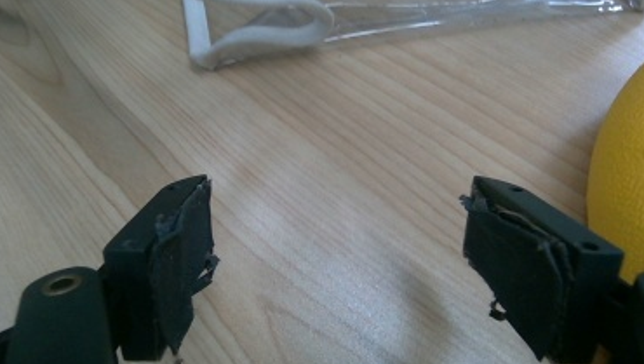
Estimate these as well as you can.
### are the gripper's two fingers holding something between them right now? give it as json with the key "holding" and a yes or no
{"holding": "no"}

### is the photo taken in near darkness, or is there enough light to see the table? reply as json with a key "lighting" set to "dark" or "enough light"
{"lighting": "enough light"}

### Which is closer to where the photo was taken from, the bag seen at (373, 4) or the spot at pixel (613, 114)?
the spot at pixel (613, 114)

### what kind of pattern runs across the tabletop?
wood grain lines

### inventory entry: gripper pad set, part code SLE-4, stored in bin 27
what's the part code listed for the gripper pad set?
the part code is SLE-4.

